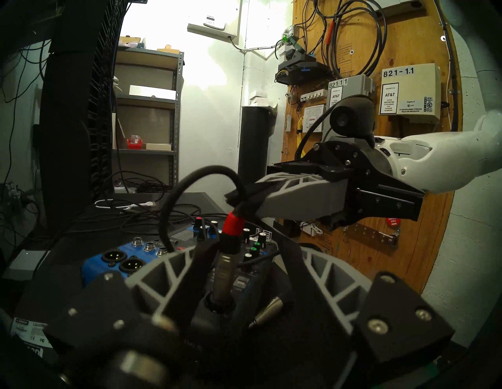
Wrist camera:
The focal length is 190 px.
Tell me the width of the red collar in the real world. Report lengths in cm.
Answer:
about 1.2 cm
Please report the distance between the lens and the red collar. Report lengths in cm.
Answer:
about 11.9 cm
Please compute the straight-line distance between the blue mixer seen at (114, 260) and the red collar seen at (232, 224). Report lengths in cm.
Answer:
about 12.4 cm
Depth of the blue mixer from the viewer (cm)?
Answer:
about 15.5 cm
